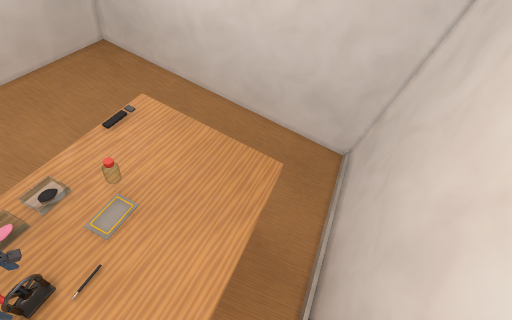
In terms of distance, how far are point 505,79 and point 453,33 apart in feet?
2.90

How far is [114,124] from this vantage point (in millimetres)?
1350

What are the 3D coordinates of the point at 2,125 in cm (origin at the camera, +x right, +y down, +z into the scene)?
(-197.0, -26.8, 201.2)

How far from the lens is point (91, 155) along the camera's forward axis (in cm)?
120.9

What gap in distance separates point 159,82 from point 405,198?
2513 mm

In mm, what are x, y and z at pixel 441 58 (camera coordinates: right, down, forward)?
(1159, -634, 1617)

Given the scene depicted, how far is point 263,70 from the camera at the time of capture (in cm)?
243.0

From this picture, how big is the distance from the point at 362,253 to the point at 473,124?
78.5cm

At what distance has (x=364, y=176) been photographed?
1.92m

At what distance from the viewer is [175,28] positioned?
2.51 metres

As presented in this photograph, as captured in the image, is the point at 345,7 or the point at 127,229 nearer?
the point at 127,229

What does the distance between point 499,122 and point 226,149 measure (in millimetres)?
1135

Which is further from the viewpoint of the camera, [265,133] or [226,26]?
[265,133]

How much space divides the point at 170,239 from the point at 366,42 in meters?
1.90

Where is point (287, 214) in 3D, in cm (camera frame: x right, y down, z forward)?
(25.9, 44.7, 212.6)

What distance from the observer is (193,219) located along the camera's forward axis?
3.727ft

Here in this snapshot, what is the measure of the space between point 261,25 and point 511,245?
2102 mm

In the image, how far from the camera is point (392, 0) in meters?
1.71

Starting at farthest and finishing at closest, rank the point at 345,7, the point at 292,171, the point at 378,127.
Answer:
the point at 292,171 > the point at 378,127 > the point at 345,7

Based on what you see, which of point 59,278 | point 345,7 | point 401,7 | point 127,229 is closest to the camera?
point 59,278

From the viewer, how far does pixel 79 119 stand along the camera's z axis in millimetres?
2216

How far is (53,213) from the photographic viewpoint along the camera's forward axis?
1.02 m

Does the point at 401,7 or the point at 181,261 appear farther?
the point at 401,7
